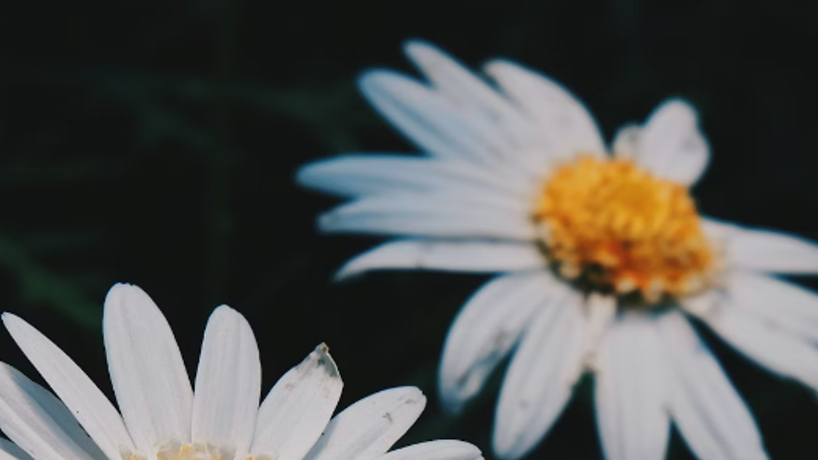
- At what distance from the camera does the orange-yellow center near 622,231 appear?
- 136 mm.
- The length of the orange-yellow center near 622,231 is what?
- 13 mm.
